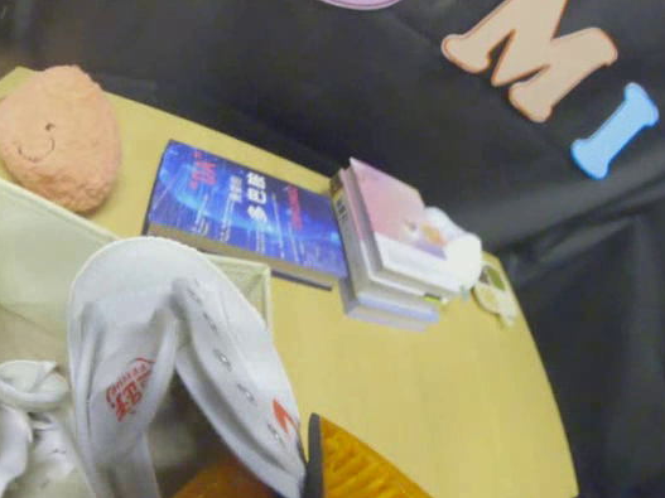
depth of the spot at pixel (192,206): 0.43 metres
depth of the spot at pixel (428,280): 0.53 metres
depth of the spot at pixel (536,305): 1.17 metres
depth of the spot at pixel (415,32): 0.62 metres
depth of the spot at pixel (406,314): 0.57 metres
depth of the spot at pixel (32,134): 0.31 metres
